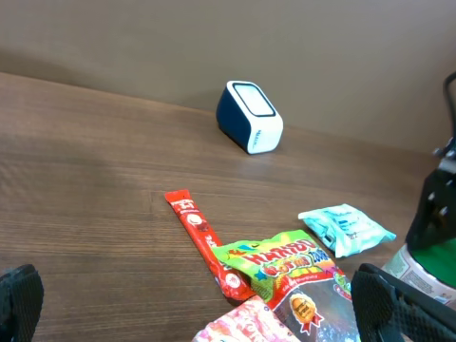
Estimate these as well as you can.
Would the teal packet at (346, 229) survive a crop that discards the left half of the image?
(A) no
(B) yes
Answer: (B) yes
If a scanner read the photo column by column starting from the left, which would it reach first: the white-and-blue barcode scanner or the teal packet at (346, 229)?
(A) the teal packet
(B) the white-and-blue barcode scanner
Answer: (B) the white-and-blue barcode scanner
